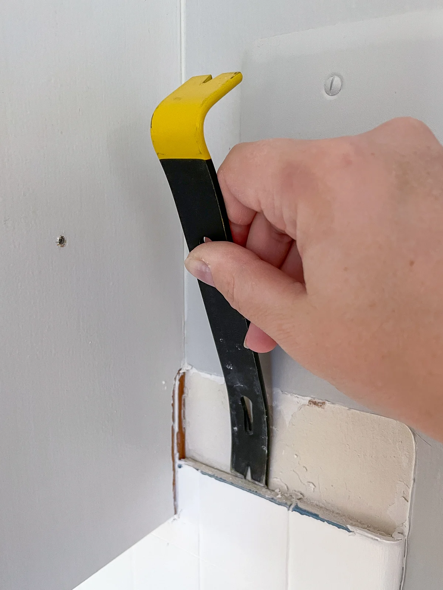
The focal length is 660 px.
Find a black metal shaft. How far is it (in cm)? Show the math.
Location: (224, 317)
Endpoints: (188, 159), (261, 482)
Span in pixels = √((261 - 188)² + (482 - 159)²) = 331 px
True span ≈ 17.7 cm
Distance from the camera = focal length · true span / span in pixels = 660 · 17.7 / 331 = 35.3 cm
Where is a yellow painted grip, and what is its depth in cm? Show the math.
Location: (188, 117)
Endpoints: (159, 157), (230, 72)
Span in pixels = √((230 - 159)² + (157 - 72)²) = 111 px
True span ≈ 5.1 cm
Distance from the camera = focal length · true span / span in pixels = 660 · 5.1 / 111 = 30.3 cm
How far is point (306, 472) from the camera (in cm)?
37.2
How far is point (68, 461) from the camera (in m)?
0.34
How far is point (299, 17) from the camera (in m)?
0.33
